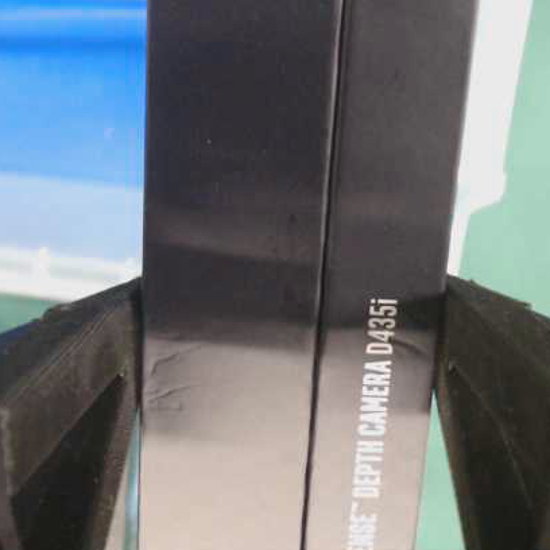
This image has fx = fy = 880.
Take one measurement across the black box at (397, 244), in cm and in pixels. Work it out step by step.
Actual size ≈ 2.0 cm
Edges: (328, 238), (446, 249)
Size in the image = √((446 - 328)² + (249 - 238)²) = 119 px
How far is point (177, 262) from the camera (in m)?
0.143
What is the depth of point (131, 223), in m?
0.448
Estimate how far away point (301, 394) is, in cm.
15.0
